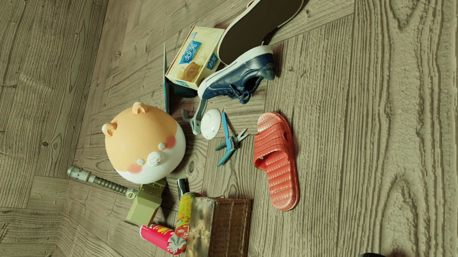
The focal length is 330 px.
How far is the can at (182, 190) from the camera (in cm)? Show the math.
Edge pixels: (177, 179), (180, 199)
Physical span across the view ≈ 6.8 cm
Apparent span = √((180 − 177)² + (199 − 179)²) = 20 px
Depth = focal length × physical span / apparent span = 330 × 6.8 / 20 = 112.2 cm
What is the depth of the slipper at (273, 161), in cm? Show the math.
Edge pixels: (269, 112), (281, 210)
Physical span across the view ≈ 23.1 cm
Apparent span = √((281 − 269)² + (210 − 112)²) = 99 px
Depth = focal length × physical span / apparent span = 330 × 23.1 / 99 = 77.0 cm
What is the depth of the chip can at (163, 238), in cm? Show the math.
Edge pixels: (141, 225), (184, 248)
Physical span across the view ≈ 16.4 cm
Apparent span = √((184 − 141)² + (248 − 225)²) = 49 px
Depth = focal length × physical span / apparent span = 330 × 16.4 / 49 = 110.4 cm
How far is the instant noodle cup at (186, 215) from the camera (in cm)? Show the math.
Edge pixels: (191, 192), (178, 236)
Physical span across the view ≈ 13.7 cm
Apparent span = √((191 − 178)² + (236 − 192)²) = 46 px
Depth = focal length × physical span / apparent span = 330 × 13.7 / 46 = 98.3 cm
